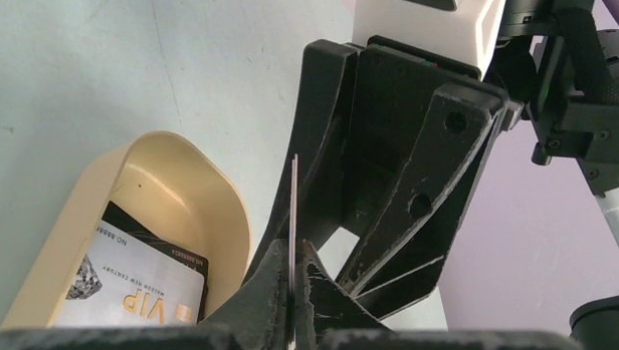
Looking at this photo, what's the depth of the surface at [116, 100]?
26.3 cm, roughly.

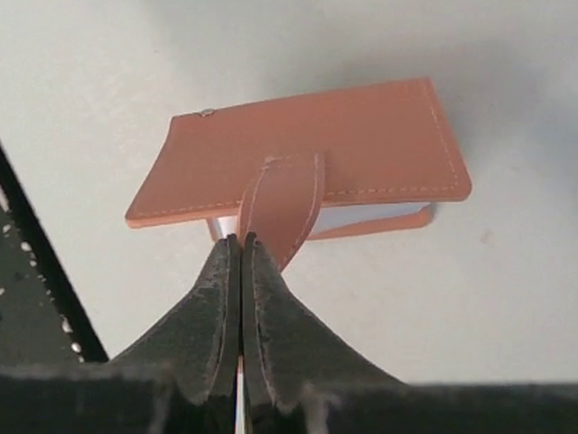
Looking at this photo, what's the depth of the surface at [570, 309]?
27.6 cm, roughly.

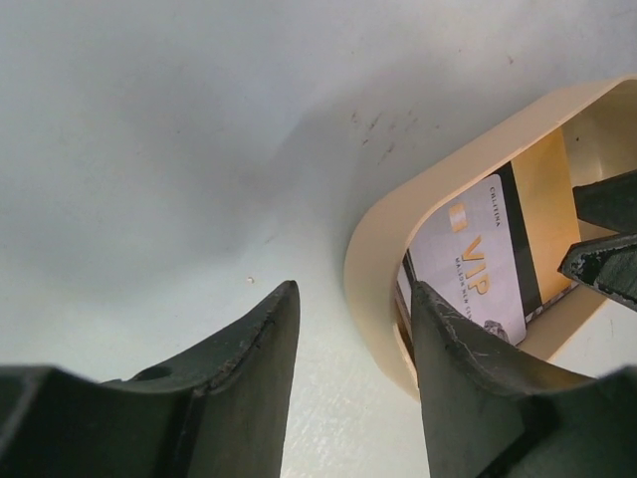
Looking at this photo, what's the depth of the surface at [591, 334]?
27.6 cm, roughly.

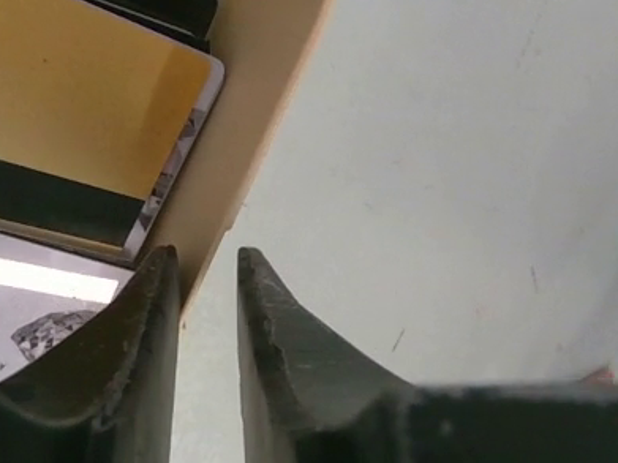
Looking at this photo, what's the depth of the surface at [143, 37]?
13.9 cm, roughly.

